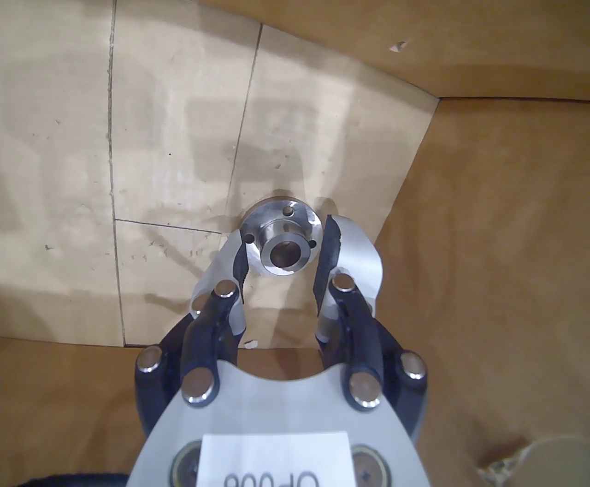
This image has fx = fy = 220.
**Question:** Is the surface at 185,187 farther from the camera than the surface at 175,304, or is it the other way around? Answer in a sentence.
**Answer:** From the camera's viewpoint, the farther of the surface at 185,187 and the surface at 175,304 is the surface at 175,304.

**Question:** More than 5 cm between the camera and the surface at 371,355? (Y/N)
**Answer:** Y

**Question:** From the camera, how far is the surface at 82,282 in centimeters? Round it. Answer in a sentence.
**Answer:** The camera is separated from the surface at 82,282 by 15 cm.

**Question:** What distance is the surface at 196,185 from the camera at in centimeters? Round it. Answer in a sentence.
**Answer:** From the lens, the surface at 196,185 is about 14 cm away.

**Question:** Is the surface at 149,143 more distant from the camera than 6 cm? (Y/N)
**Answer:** Y

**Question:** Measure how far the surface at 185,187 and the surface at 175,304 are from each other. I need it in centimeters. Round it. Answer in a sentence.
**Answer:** The real-world distance between the surface at 185,187 and the surface at 175,304 is approximately 10 cm.

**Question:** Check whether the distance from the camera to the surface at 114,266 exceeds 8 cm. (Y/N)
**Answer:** Y

